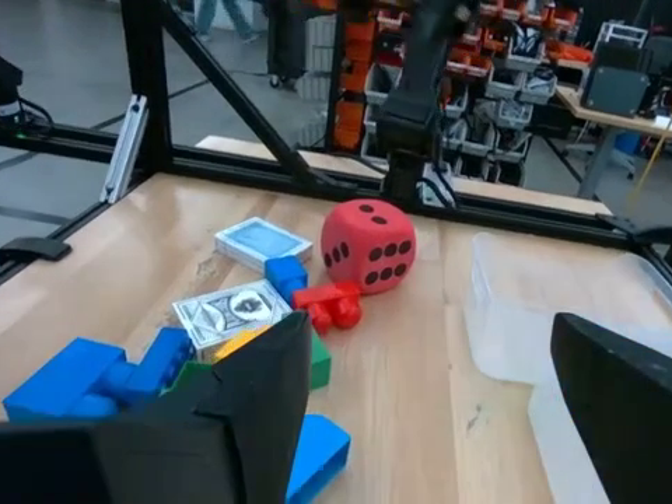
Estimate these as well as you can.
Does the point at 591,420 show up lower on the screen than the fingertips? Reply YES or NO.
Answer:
YES.
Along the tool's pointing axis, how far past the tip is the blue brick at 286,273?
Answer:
About 31.8 cm.
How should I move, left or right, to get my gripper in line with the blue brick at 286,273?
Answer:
Left.
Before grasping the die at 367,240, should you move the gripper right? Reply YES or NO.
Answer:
NO.
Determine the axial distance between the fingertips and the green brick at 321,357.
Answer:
About 21.4 cm.
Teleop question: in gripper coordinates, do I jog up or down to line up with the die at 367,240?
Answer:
Down.
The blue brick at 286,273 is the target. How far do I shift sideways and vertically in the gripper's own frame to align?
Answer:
11.7 cm left, 12.0 cm down.
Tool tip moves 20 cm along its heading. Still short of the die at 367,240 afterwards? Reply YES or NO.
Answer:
YES.
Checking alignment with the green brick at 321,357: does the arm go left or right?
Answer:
Left.
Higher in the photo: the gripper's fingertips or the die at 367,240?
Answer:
The die at 367,240.
